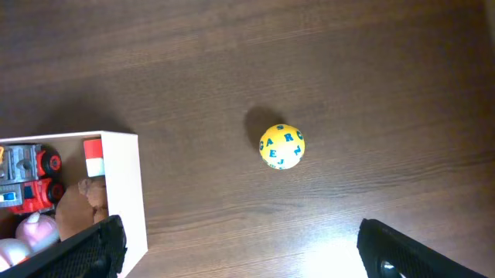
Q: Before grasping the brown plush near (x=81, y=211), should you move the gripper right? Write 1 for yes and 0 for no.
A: 0
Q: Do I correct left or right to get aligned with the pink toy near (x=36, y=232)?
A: left
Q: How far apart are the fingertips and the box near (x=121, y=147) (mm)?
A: 296 mm
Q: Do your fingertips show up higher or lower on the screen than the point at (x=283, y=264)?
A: higher
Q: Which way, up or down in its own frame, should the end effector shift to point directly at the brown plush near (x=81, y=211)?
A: down
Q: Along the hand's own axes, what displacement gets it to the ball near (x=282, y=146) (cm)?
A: right by 4.9 cm / down by 8.1 cm / forward by 23.5 cm
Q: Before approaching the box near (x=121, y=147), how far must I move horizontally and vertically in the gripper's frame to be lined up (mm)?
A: left by 169 mm / down by 81 mm
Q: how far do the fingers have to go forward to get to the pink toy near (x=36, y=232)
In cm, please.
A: 18.4 cm
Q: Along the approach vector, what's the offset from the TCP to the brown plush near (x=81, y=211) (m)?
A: 0.180 m
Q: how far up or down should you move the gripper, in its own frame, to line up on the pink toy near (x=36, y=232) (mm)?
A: down by 189 mm
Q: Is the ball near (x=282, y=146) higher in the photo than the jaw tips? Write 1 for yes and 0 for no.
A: 1
